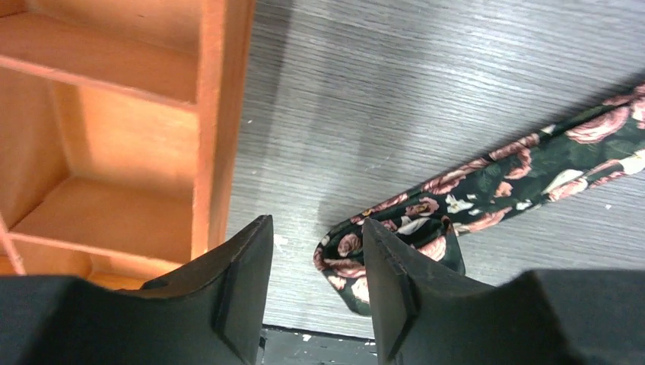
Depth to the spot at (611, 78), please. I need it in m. Approximately 0.146 meters.
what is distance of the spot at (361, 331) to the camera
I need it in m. Approximately 0.273 meters.
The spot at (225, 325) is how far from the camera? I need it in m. Approximately 0.076 meters.
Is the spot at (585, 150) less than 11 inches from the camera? Yes.
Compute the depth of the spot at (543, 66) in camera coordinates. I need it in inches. Approximately 5.7 inches.
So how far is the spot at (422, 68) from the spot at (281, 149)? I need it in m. Approximately 0.078 meters.
